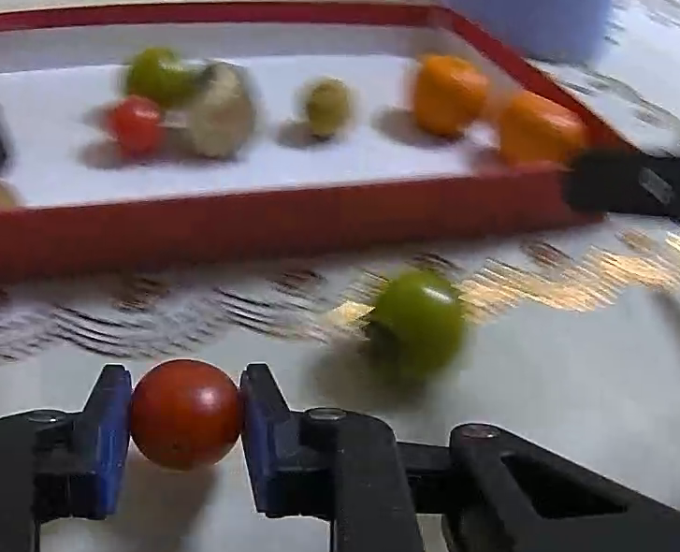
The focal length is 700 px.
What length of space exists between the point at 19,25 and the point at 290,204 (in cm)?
21.4

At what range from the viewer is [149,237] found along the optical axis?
219 mm

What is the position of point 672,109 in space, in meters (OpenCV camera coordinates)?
(0.237, -0.107, 0.441)

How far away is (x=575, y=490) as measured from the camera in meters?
0.09

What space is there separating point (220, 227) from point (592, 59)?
1.267ft

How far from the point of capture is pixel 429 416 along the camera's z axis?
203 millimetres

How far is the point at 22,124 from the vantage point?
30.0 cm

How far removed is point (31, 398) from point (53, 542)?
0.158 ft

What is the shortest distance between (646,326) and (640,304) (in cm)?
1.3

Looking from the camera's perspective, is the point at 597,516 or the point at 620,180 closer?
the point at 597,516

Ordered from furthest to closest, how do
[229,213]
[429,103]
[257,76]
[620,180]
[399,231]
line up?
[257,76], [429,103], [399,231], [229,213], [620,180]

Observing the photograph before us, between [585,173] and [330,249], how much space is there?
10.0cm

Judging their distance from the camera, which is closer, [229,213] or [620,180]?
[620,180]

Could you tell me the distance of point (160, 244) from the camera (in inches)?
8.82

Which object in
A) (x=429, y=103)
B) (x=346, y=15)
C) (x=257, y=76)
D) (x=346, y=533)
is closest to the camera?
(x=346, y=533)

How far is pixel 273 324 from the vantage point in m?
0.22

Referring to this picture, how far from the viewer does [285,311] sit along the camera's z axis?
0.752ft

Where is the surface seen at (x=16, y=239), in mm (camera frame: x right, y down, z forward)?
(-99, -11, 200)

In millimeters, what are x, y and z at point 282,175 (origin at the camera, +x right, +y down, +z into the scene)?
(-24, -42, 294)

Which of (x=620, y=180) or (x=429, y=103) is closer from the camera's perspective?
(x=620, y=180)

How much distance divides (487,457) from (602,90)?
0.42m

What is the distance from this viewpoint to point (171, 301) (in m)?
0.22

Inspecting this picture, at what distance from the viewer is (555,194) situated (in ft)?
0.91
